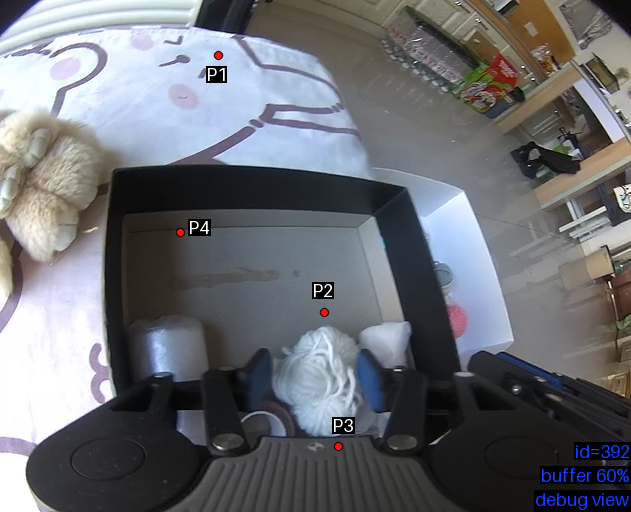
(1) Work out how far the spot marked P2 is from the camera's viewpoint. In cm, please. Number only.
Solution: 22.3
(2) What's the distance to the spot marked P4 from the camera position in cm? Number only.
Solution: 18.6
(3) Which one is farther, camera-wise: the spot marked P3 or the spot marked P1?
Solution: spot marked P1
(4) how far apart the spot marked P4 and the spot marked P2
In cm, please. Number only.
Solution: 12.0
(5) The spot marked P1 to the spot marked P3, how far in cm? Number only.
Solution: 39.6
